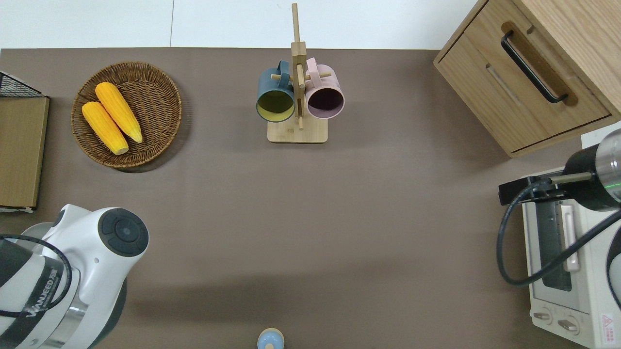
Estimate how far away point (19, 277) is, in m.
0.35
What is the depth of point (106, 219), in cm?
41.4
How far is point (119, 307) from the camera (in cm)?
42.8
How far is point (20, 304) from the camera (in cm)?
34.3
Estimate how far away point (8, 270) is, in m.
0.34
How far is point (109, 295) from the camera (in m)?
0.41
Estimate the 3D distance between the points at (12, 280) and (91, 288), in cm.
7.3
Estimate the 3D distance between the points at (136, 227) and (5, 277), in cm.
13.5
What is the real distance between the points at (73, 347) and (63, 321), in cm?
3.7
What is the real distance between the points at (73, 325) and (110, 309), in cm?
4.2
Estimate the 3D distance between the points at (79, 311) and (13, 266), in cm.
8.1
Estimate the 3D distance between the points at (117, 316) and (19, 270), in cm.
12.3
